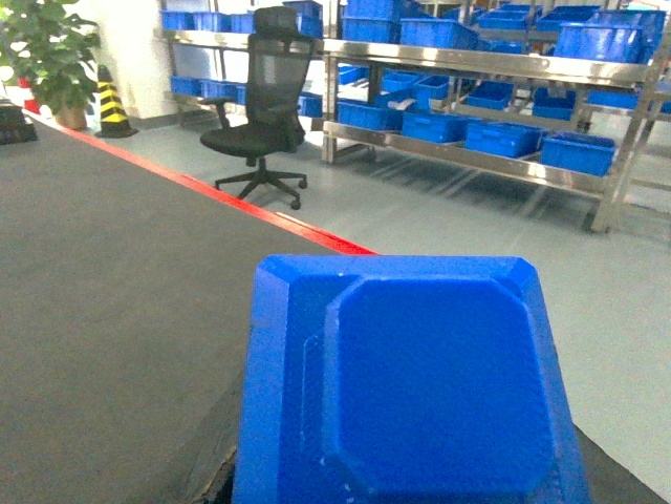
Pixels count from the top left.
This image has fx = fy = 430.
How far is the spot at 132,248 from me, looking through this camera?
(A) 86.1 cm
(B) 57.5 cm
B
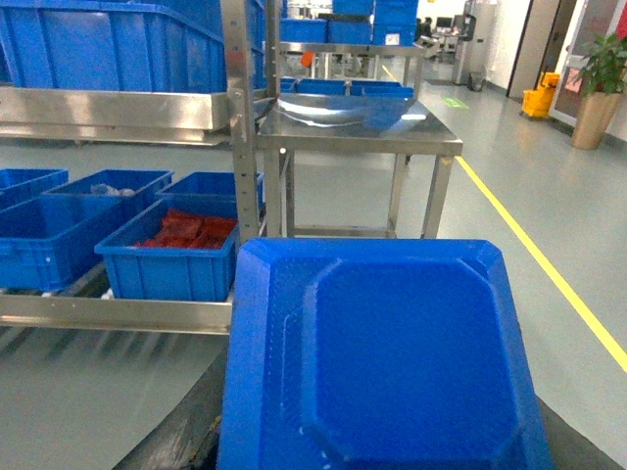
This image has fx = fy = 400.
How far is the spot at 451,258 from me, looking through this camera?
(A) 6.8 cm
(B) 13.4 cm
A
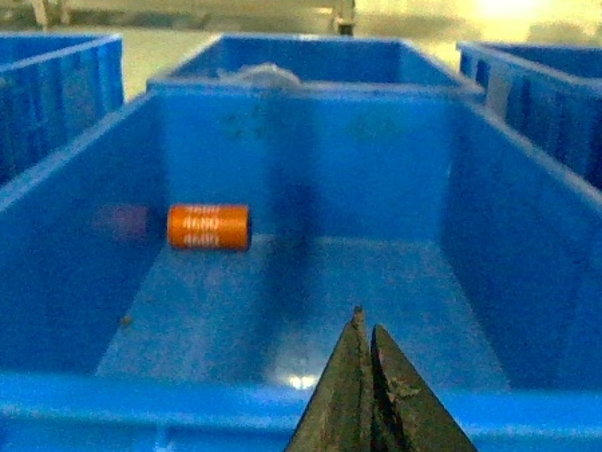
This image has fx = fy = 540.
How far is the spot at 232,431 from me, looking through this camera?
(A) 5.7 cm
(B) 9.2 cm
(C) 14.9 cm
C
